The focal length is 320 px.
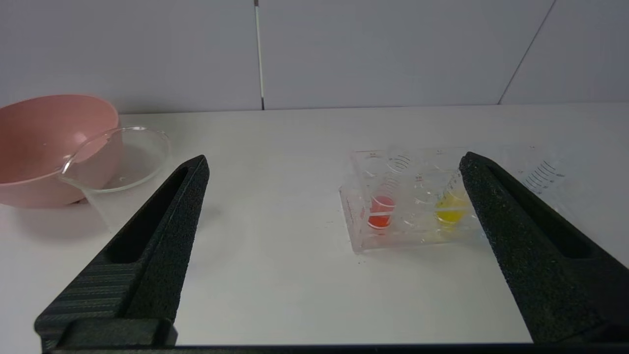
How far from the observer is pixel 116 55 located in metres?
0.406

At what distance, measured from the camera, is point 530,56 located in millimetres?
483

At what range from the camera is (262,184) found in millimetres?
395

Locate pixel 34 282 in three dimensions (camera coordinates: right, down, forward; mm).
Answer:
(-262, 102, 297)

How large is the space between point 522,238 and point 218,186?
350 millimetres

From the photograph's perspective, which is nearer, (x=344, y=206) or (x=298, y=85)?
(x=344, y=206)

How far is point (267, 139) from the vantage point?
1.481 feet

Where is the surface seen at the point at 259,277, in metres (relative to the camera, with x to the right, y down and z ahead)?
(-0.051, 0.101, 0.313)

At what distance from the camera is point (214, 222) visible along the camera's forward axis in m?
0.353

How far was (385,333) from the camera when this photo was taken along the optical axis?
11.06 inches

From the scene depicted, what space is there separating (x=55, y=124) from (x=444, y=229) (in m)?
0.472

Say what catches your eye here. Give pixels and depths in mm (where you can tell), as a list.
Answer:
- yellow tube (449, 209)
- pink bowl (48, 142): 379 mm
- beaker (118, 162)

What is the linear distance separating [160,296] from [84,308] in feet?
0.061

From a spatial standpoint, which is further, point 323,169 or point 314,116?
point 314,116

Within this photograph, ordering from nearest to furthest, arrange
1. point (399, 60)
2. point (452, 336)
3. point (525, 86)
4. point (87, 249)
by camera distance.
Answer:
point (452, 336)
point (87, 249)
point (399, 60)
point (525, 86)

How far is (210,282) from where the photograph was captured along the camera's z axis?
306 mm

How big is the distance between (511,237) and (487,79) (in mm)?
503

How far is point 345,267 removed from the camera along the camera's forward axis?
323mm
